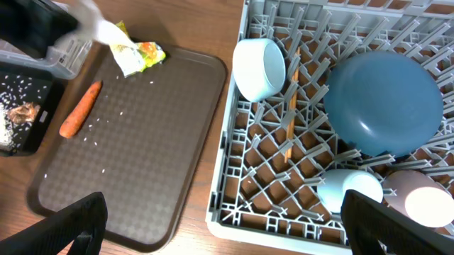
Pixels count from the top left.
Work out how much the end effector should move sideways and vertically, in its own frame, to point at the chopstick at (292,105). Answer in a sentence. It's 12.8 cm to the right and 7.6 cm down in the gripper's frame.
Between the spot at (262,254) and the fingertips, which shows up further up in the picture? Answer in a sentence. The fingertips are further up in the picture.
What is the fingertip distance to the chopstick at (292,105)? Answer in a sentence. The gap is 37.9 cm.
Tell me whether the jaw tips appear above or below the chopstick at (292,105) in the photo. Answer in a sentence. In the photo, the jaw tips are below the chopstick at (292,105).
